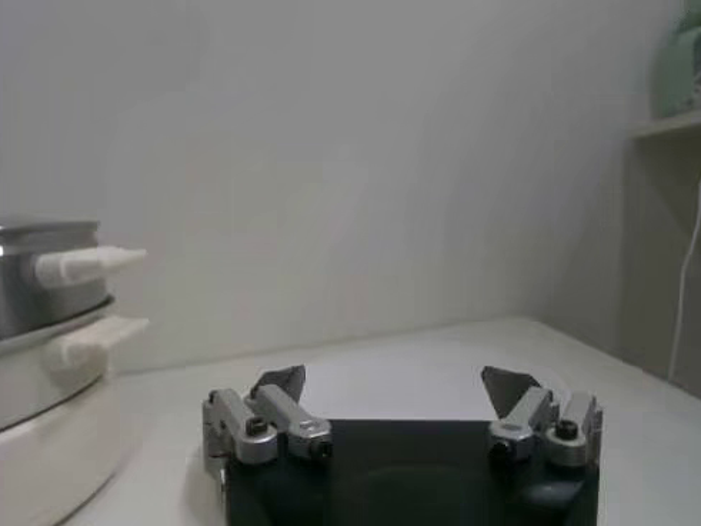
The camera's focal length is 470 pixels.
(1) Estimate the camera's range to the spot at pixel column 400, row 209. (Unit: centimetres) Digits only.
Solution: 73.7
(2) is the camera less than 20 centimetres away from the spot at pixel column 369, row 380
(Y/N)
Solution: N
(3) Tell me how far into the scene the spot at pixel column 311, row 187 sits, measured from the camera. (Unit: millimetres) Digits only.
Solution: 709
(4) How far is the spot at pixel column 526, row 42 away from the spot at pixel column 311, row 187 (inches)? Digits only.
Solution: 16.4
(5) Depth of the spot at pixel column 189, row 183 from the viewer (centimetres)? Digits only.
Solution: 68.1
